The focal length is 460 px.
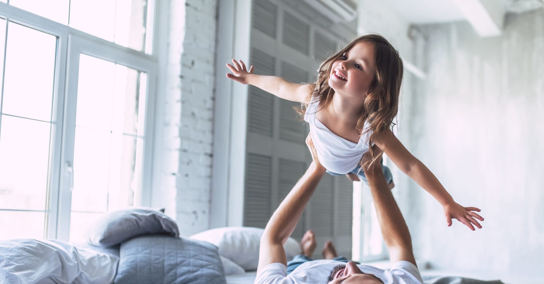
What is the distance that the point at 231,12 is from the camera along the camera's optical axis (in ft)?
10.7

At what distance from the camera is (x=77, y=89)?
8.54 ft

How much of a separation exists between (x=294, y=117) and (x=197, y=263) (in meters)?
1.77

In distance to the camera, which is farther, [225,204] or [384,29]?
[384,29]

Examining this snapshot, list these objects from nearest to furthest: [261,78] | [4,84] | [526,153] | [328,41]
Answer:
1. [261,78]
2. [4,84]
3. [328,41]
4. [526,153]

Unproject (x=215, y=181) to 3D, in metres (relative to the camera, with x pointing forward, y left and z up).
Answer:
(3.22, 0.39, -0.27)

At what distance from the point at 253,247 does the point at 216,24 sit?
5.50ft

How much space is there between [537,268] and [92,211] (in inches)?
165

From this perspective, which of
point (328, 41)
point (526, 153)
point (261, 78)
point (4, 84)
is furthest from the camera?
point (526, 153)

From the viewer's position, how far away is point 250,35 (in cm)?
313

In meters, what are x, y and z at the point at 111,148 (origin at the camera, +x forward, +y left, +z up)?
(2.82, 0.97, -0.04)

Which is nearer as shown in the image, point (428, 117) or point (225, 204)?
point (225, 204)

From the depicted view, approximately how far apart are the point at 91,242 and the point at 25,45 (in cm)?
109

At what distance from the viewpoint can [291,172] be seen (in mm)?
3445

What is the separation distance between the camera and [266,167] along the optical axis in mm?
3223

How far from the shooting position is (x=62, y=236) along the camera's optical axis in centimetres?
250

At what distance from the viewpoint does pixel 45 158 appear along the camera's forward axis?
8.06 ft

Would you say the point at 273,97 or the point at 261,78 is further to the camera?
the point at 273,97

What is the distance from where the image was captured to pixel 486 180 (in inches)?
194

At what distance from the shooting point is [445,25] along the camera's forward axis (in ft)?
17.9

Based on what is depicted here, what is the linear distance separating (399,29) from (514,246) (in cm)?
262

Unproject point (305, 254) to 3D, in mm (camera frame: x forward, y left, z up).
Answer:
(2572, -183, -626)

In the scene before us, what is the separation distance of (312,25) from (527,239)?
3081 millimetres
